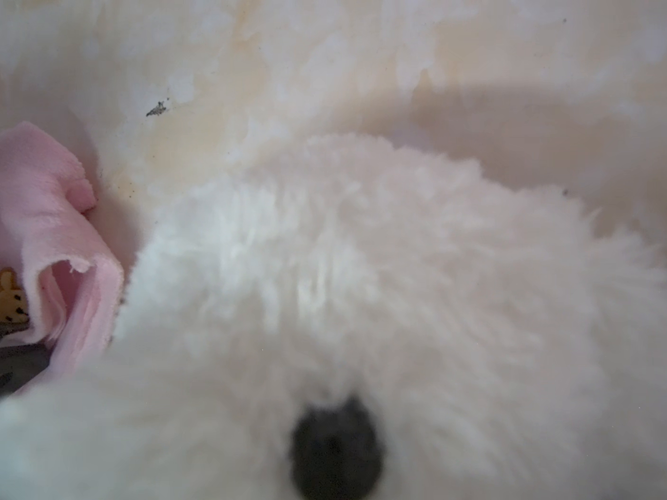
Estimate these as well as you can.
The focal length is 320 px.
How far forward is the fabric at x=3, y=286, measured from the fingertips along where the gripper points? About 3.9 inches along the axis.
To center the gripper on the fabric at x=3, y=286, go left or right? Going by the photo, left.
